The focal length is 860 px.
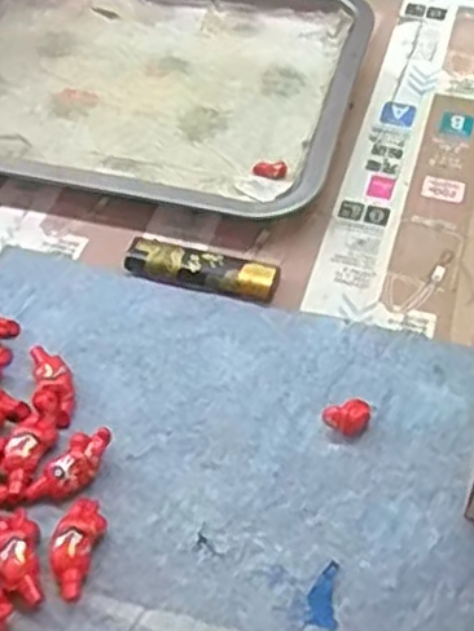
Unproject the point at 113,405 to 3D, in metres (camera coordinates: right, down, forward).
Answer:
(-0.058, 0.042, 0.412)

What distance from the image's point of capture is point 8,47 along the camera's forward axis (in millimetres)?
567

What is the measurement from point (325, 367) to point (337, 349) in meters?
0.01

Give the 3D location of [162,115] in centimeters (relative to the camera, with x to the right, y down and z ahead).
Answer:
(-4.6, -12.4, 52.4)

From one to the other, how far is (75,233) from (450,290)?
0.676 feet

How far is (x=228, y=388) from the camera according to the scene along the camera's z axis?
415mm

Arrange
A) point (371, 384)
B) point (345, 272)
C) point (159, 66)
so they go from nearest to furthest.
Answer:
point (371, 384)
point (345, 272)
point (159, 66)

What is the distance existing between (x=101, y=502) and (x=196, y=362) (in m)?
0.08

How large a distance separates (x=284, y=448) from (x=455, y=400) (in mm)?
83

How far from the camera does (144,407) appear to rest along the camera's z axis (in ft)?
1.34

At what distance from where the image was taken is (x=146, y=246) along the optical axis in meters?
0.45

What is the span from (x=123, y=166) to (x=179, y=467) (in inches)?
7.64

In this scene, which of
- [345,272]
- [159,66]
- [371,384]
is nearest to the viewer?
[371,384]

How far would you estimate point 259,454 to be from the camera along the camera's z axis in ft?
1.29

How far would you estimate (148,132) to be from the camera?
515 mm

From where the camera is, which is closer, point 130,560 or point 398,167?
point 130,560

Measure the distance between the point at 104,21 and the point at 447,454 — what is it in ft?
1.25

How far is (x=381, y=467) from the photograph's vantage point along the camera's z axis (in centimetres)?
38.6

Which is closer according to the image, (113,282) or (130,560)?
(130,560)

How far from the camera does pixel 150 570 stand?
368mm

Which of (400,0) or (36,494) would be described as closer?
(36,494)

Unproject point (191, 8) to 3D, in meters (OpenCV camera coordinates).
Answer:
(-0.032, -0.214, 0.583)

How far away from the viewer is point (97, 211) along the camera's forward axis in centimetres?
48.7
